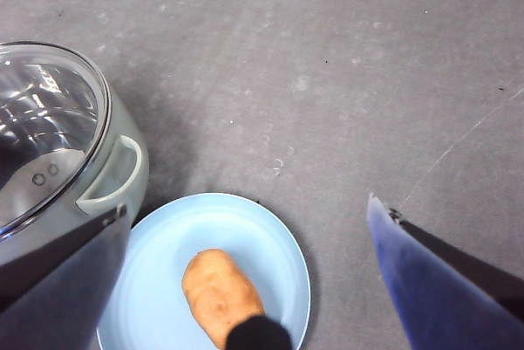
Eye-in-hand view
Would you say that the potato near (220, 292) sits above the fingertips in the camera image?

No

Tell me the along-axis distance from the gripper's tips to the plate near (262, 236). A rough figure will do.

~23 cm

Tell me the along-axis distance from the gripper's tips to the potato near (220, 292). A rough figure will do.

~15 cm

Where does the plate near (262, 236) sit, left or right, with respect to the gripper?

Right

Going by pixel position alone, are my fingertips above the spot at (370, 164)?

No

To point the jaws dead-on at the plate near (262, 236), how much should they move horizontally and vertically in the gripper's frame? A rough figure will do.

Right by 1 cm; down by 17 cm

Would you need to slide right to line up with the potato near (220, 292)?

No

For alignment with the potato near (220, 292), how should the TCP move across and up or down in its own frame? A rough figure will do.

Left by 3 cm; down by 17 cm

